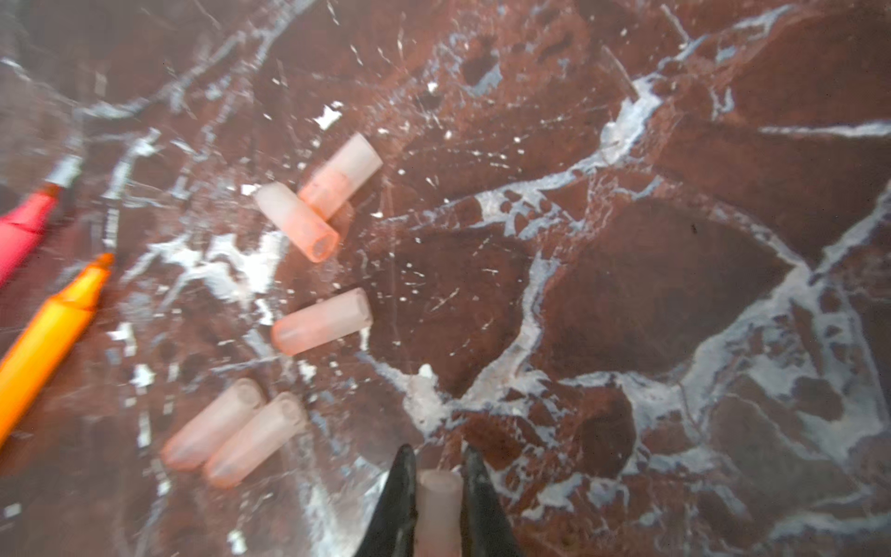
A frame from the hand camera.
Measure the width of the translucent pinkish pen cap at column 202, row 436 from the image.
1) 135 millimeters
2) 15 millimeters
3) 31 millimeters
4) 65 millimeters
2)
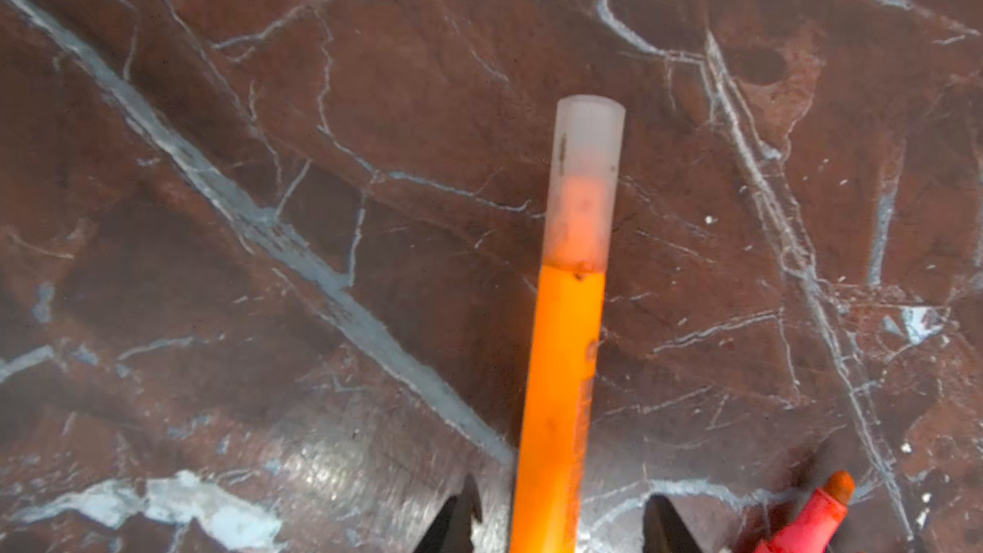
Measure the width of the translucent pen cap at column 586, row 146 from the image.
15 millimeters
